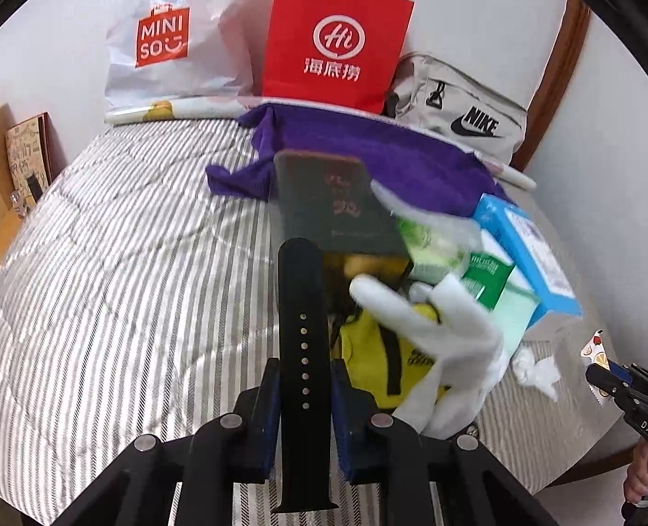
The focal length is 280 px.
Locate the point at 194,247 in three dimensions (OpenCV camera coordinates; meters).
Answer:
(-0.104, -0.015, 0.212)

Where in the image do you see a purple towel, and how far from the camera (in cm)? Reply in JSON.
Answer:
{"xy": [357, 151], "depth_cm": 37.8}

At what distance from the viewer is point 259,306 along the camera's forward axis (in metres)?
0.190

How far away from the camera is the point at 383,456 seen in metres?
0.061

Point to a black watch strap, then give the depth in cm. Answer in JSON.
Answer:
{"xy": [302, 325], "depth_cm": 10.8}

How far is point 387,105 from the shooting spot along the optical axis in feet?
1.715

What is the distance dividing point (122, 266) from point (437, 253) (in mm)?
245

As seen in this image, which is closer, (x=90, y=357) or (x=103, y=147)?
(x=90, y=357)

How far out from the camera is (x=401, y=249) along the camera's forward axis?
166 millimetres

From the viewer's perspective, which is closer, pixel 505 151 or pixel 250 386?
pixel 250 386

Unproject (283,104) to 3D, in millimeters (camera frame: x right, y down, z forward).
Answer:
(-55, -239, 371)

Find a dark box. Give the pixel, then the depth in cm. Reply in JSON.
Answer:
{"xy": [336, 206], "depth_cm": 17.8}

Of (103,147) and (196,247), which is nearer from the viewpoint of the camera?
(196,247)

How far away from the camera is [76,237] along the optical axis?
18.9 cm

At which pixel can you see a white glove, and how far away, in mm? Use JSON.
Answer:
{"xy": [424, 325], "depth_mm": 154}

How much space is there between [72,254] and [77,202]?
8.8 centimetres

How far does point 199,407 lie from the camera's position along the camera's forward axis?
0.136m

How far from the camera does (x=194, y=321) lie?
0.170 m

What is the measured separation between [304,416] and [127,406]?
4.62 inches

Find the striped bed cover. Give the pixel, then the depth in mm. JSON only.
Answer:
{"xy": [125, 275], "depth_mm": 179}

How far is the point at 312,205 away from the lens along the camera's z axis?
0.569 ft

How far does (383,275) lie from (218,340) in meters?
0.112
